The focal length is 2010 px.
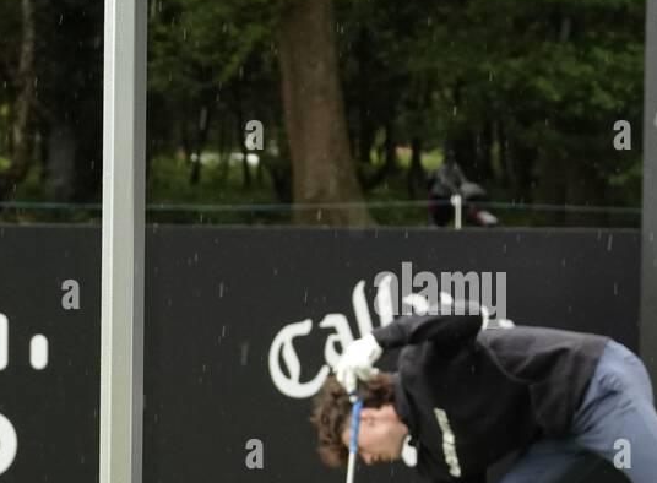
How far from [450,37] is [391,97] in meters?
1.82

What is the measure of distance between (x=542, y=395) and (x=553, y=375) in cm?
10

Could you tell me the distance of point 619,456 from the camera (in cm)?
784

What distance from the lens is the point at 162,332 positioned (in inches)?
454

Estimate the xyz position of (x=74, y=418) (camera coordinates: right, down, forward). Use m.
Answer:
(-1.41, 0.98, 11.21)

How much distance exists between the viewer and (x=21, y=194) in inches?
1249

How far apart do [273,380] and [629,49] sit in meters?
21.0

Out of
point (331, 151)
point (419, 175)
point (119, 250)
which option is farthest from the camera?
point (419, 175)

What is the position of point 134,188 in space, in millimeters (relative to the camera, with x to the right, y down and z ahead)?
(-364, -99, 3815)

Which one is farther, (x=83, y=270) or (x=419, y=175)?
(x=419, y=175)

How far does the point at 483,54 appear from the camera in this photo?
3285 cm

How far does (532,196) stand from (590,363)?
2614 cm

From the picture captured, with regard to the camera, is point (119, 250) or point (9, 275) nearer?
point (119, 250)

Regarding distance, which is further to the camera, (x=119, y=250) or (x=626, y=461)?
(x=626, y=461)

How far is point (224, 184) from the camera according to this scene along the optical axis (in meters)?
33.6

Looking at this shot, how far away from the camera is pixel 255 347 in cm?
1178

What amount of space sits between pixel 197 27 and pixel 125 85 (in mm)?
28576

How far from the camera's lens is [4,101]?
33.0 m

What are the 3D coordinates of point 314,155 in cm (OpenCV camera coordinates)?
(-20, -123, 2895)

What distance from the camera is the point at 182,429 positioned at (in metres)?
11.5

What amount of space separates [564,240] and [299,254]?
6.38 ft

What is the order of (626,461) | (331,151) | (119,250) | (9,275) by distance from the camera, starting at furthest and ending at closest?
(331,151) → (9,275) → (626,461) → (119,250)

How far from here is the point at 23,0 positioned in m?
32.2
